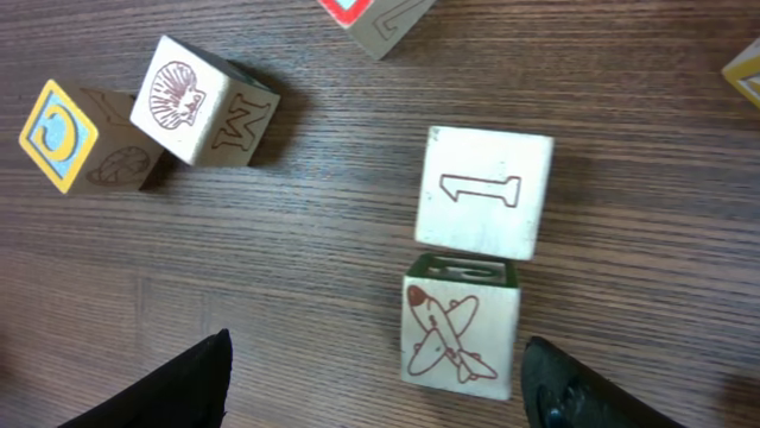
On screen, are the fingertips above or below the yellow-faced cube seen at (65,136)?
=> below
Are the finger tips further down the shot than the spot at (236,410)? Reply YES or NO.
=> NO
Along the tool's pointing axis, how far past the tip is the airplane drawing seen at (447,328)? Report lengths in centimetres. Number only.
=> 0.6
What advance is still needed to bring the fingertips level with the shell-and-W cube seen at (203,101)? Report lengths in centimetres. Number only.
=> 4.6
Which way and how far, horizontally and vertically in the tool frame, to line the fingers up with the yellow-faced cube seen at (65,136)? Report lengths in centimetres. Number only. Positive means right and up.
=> [-10.7, 4.1]
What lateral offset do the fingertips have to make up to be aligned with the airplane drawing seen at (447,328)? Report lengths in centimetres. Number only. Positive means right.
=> 1.8
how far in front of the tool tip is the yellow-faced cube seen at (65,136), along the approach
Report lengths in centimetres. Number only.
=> 5.7
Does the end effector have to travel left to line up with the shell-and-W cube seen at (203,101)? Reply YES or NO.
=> YES
